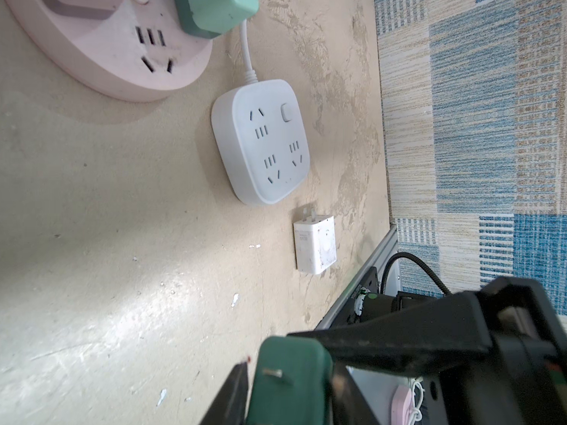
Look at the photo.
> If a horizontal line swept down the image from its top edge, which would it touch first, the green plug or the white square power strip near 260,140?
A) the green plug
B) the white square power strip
B
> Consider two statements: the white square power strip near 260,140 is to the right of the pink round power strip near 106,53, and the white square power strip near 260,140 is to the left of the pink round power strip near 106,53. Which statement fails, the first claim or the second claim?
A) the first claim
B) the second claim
B
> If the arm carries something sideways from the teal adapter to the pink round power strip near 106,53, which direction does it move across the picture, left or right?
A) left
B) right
A
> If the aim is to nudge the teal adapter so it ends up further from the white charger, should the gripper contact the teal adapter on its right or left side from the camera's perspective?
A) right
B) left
A
